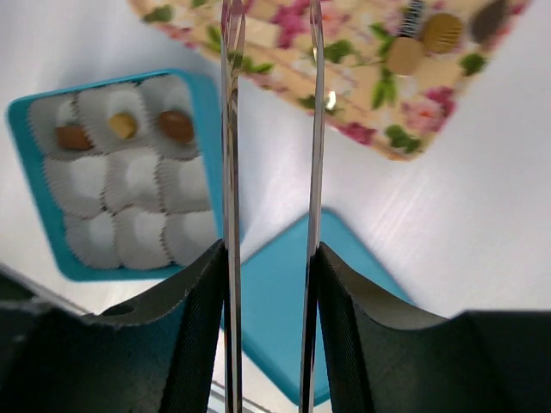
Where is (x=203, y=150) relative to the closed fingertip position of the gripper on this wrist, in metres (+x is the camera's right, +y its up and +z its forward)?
(-0.057, 0.064, 0.127)

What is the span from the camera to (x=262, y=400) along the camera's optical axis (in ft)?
1.365

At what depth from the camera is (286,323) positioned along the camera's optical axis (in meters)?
0.375

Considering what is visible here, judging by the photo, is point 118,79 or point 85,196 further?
point 85,196

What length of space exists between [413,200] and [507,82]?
120 millimetres

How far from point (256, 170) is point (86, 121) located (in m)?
0.169

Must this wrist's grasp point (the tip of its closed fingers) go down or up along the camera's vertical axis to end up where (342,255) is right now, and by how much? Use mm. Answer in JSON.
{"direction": "down", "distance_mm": 31}

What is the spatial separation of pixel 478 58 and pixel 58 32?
1.249 feet

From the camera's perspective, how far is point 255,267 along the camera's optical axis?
0.361m

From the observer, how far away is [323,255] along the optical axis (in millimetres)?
122

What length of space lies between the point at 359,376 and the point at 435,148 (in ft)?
0.895

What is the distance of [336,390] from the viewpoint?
0.299 feet

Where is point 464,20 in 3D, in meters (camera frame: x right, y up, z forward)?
(0.147, 0.146, 0.262)

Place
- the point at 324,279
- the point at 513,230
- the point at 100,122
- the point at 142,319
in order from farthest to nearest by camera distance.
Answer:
the point at 100,122
the point at 513,230
the point at 324,279
the point at 142,319

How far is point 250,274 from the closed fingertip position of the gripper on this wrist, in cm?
22.4

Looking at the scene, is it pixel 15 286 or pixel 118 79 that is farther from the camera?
pixel 15 286

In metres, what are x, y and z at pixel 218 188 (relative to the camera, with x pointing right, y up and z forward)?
(-0.051, 0.015, 0.293)

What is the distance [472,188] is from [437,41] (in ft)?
0.423

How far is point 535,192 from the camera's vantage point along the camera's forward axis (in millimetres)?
292

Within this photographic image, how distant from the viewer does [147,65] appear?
32.0cm

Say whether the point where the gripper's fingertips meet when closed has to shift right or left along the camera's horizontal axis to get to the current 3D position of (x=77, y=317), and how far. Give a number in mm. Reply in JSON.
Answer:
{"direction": "left", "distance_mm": 21}

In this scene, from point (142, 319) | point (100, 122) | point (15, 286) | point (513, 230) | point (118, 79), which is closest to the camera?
point (142, 319)

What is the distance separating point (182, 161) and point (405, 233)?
22.0cm

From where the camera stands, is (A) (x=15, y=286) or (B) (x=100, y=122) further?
(A) (x=15, y=286)

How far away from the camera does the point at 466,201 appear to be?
0.998ft

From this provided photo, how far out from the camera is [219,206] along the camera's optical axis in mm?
296

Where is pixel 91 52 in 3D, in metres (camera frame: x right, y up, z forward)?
(-0.181, 0.150, 0.325)
